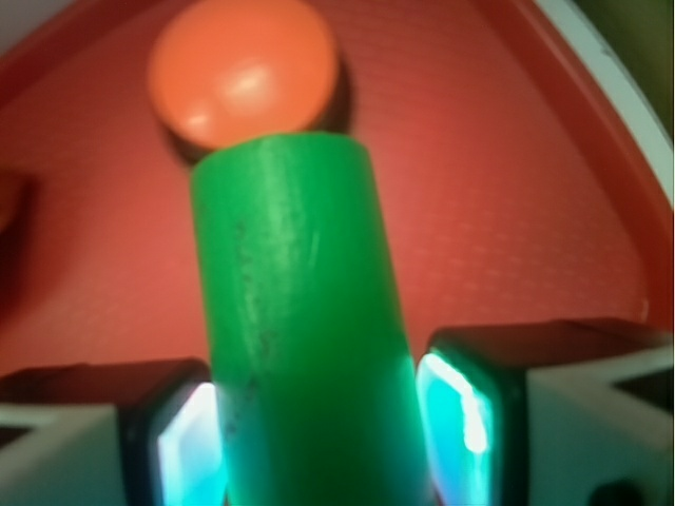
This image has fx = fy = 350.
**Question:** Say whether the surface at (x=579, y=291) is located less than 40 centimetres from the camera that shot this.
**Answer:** yes

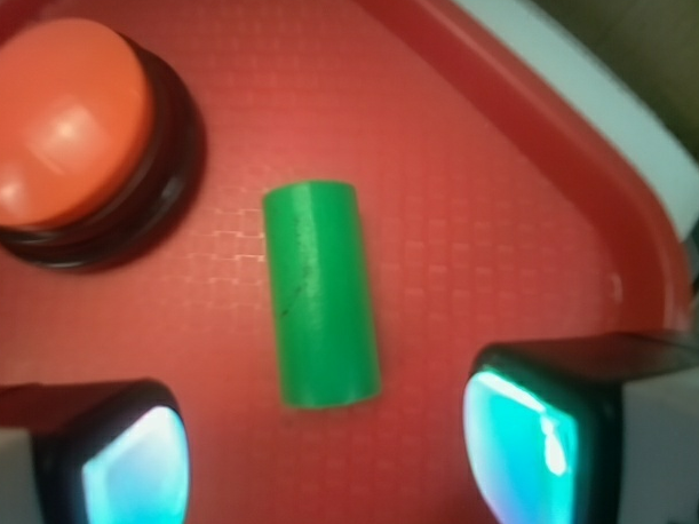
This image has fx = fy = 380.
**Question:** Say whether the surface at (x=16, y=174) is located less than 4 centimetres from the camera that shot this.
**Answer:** no

